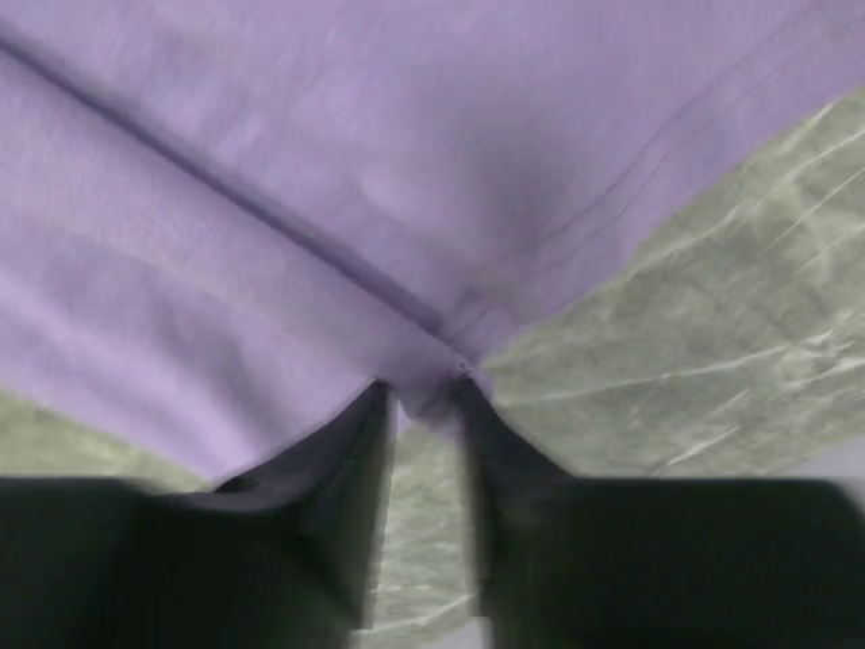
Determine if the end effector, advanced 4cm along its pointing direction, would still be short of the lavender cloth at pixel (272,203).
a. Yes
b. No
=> b. No
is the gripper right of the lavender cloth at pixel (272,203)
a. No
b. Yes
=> b. Yes
